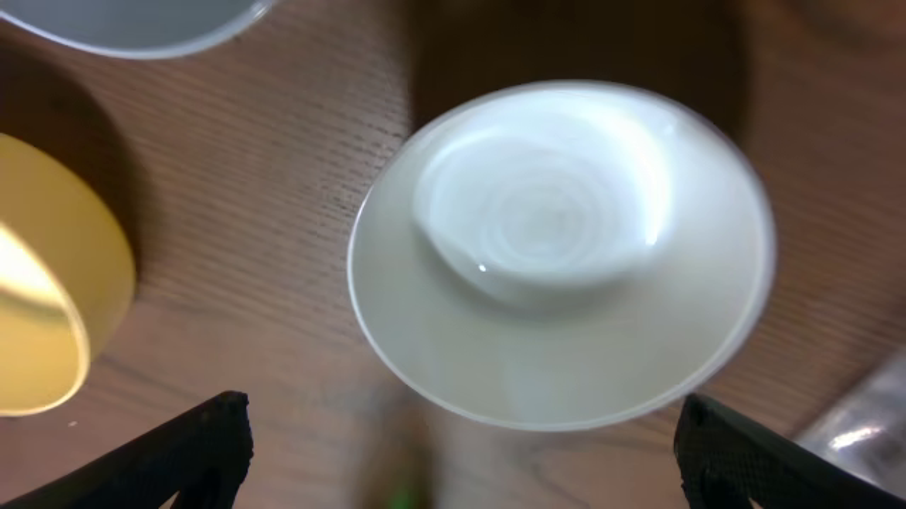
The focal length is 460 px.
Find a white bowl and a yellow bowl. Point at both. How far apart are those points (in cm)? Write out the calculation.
White bowl: at (561, 245), depth ≈ 17.6 cm
Yellow bowl: at (67, 266), depth ≈ 15.2 cm
Difference across the image ≈ 17.1 cm
Depth difference = 17.6 − 15.2 = 2.4 cm
Distance = √(difference across the image² + depth difference²) = √(17.1² + 2.4²) = 17.3 cm
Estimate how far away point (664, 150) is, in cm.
14.0
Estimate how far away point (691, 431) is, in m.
0.089
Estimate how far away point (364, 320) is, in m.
0.142
